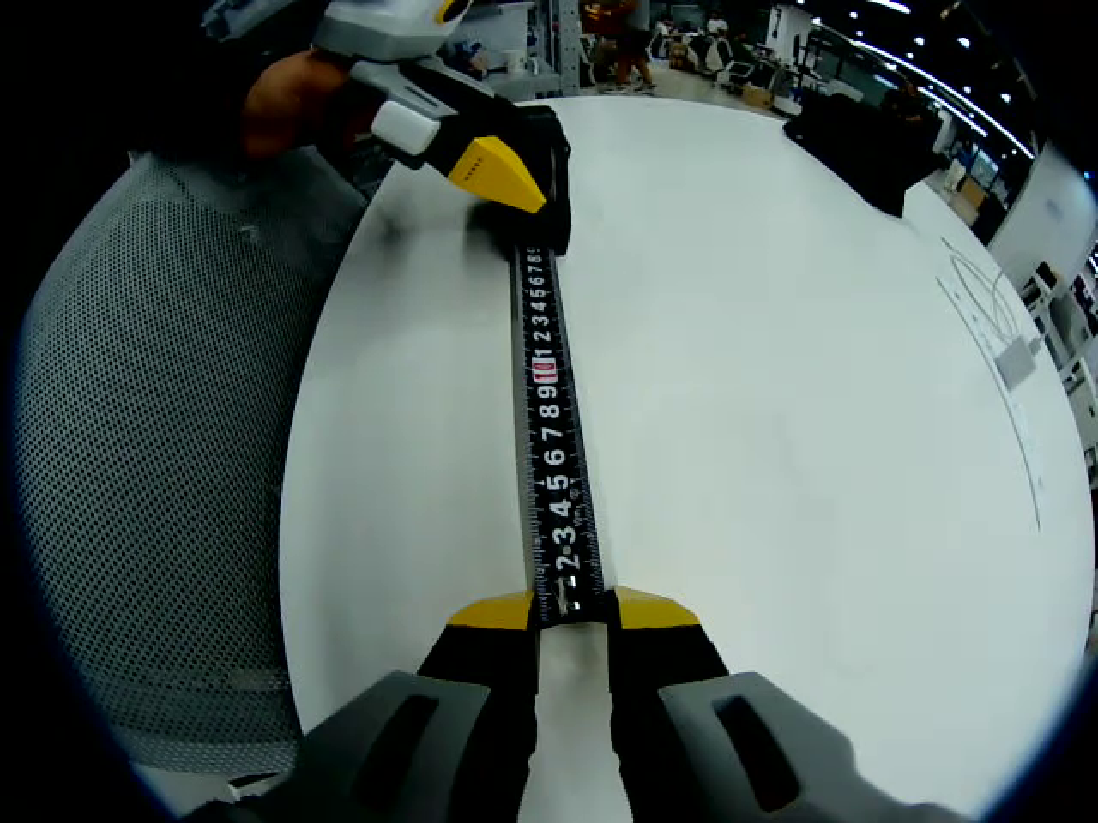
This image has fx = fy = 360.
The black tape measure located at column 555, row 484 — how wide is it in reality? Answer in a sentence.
A gripper closing on the black tape measure located at column 555, row 484 needs an opening of about 2.4 cm.

